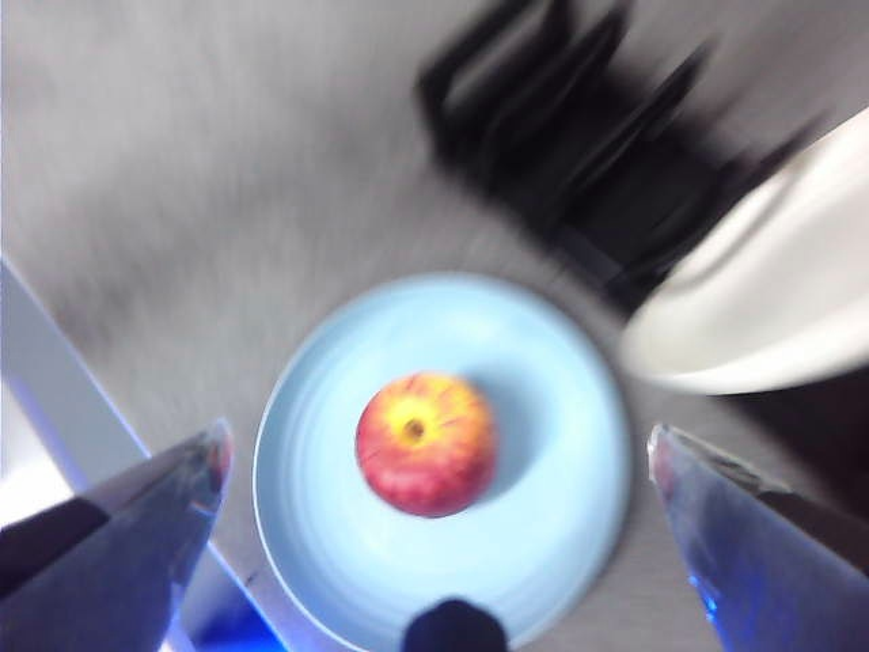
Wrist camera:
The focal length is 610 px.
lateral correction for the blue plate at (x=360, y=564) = left
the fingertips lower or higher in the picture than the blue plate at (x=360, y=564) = higher
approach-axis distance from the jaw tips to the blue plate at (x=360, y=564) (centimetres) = 14.7
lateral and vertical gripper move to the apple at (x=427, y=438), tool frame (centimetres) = left 0.8, down 8.0
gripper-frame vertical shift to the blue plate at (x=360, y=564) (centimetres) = down 16.9
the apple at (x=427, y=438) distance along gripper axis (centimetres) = 13.0
